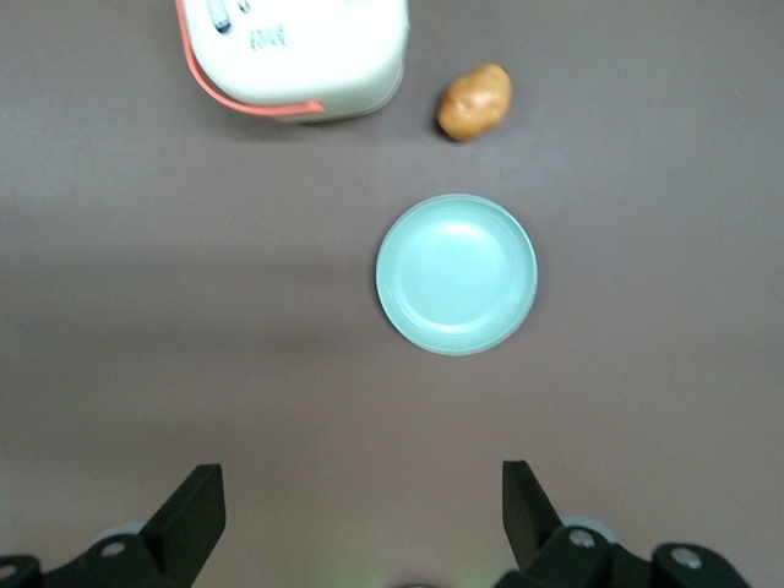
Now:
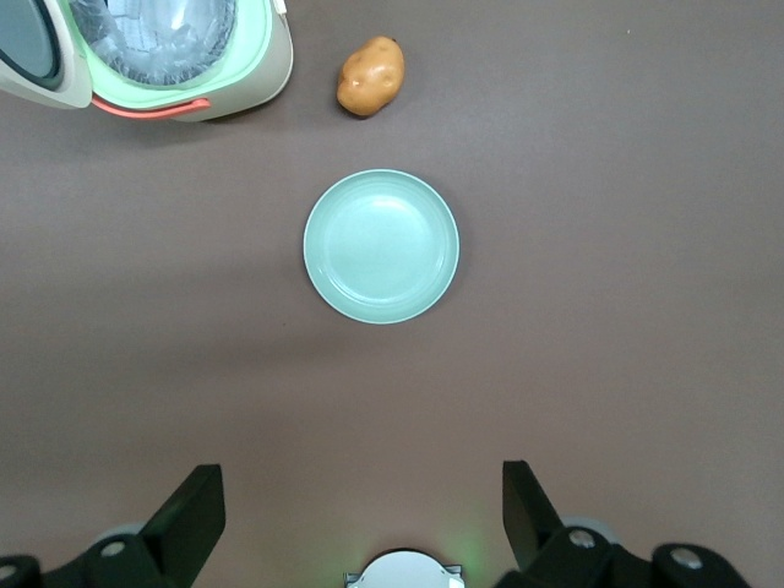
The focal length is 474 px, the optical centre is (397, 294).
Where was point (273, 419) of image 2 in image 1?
[312, 433]
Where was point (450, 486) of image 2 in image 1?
[481, 528]
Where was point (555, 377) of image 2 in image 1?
[608, 432]
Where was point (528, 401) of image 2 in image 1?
[576, 452]
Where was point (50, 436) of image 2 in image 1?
[82, 417]
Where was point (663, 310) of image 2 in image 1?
[730, 379]
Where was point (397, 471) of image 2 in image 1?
[430, 504]
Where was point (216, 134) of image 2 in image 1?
[306, 136]
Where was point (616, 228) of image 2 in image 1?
[695, 289]
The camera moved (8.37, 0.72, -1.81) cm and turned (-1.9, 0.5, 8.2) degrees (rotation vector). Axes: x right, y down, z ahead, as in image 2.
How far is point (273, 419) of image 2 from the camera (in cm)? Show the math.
In image 1: (312, 433)
Lens distortion: small
With the camera's turn undone = (312, 433) rotated by (1.9, -0.5, -8.2) degrees = (328, 427)
Shift in x = 328 - 273 = 55 px
Pixels from centre = 328 - 397 = -69 px
Depth = (focal length * move right - pixels from centre * move ahead) / shift = (474 * 8.37 - (-69) * (-1.81)) / 55 = (3967.38 - 124.89) / 55 = 3842.49 / 55 = 69.9 cm
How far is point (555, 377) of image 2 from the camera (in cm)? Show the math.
In image 1: (608, 432)
Lens distortion: small
With the camera's turn undone = (608, 432) rotated by (1.9, -0.5, -8.2) degrees = (618, 384)
Shift in x = 618 - 555 = 63 px
Pixels from centre = 618 - 397 = 221 px
Depth = (focal length * move right - pixels from centre * move ahead) / shift = (474 * 8.37 - 221 * (-1.81)) / 63 = (3967.38 - (-400.01)) / 63 = 4367.39 / 63 = 69.3 cm
